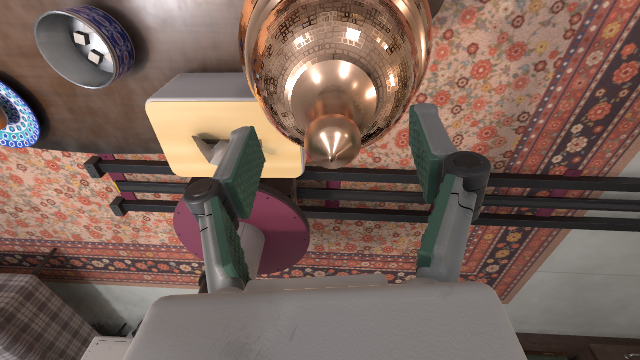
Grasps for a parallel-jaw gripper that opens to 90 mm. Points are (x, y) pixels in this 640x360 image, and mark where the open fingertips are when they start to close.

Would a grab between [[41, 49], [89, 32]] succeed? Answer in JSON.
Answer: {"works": true}

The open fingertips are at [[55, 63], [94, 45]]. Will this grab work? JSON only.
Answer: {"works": true}

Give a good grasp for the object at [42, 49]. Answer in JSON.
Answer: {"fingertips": [[109, 57], [140, 78]]}

